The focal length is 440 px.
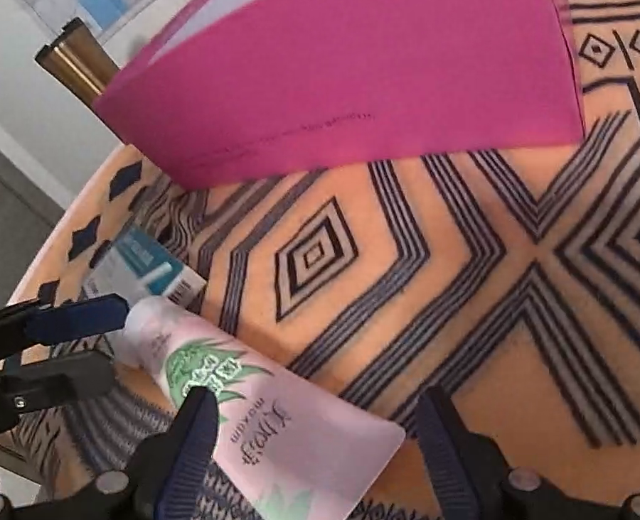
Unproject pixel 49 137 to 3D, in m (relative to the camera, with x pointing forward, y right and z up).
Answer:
(1.049, -0.772, 0.364)

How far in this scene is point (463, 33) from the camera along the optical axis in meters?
0.141

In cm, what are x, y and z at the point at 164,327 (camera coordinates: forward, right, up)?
(18.2, -6.8, -2.9)

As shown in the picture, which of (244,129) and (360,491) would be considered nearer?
(360,491)

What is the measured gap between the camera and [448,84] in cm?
16.5

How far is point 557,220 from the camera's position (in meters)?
0.144

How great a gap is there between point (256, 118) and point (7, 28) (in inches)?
35.01

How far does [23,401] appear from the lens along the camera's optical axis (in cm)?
12.5

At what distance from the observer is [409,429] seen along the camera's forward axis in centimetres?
12.9

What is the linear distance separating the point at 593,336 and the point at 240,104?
0.648ft

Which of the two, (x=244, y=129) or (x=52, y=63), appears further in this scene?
(x=52, y=63)

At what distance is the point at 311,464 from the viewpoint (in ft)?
0.399

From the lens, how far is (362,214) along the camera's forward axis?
20.5 centimetres

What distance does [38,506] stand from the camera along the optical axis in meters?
0.064

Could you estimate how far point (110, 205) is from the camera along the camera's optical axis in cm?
42.7

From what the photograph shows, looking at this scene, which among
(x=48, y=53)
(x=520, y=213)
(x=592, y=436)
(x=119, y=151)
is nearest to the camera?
(x=592, y=436)

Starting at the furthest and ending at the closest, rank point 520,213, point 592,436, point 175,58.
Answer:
point 175,58 → point 520,213 → point 592,436

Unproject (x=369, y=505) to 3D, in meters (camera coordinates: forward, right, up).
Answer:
(0.119, 0.015, -0.075)

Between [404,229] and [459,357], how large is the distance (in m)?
0.068

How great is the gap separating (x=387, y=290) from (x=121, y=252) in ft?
0.679

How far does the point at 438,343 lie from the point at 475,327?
1.4cm

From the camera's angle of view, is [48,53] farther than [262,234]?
Yes

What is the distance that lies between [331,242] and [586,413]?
0.443 feet
